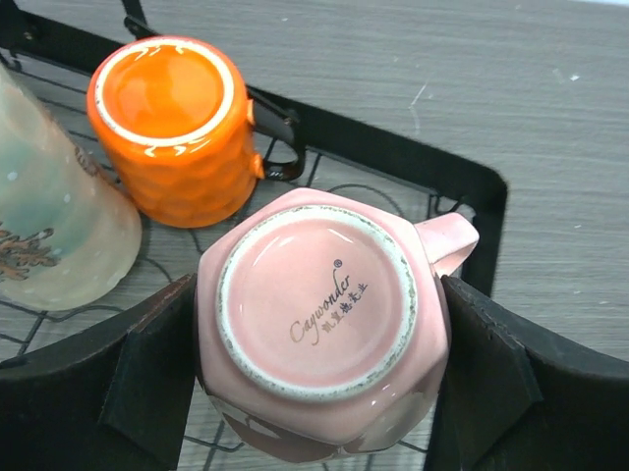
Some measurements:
If depth is the z coordinate along the optical axis, pointing away from the lens, is the depth of the glossy pale pink ceramic mug at (322, 316) lower than that of the orange mug at (175, 115)? -> Yes.
If both were the same real size, which would look bigger in the photo: the glossy pale pink ceramic mug at (322, 316) or the orange mug at (175, 115)? -> The glossy pale pink ceramic mug.
If this photo were mirrored left-to-right, would the glossy pale pink ceramic mug at (322, 316) then appear to the left of the orange mug at (175, 115)? -> Yes.
Reading the picture like a line of English text, which of the glossy pale pink ceramic mug at (322, 316) or the orange mug at (175, 115) would you reach first? -> The orange mug.
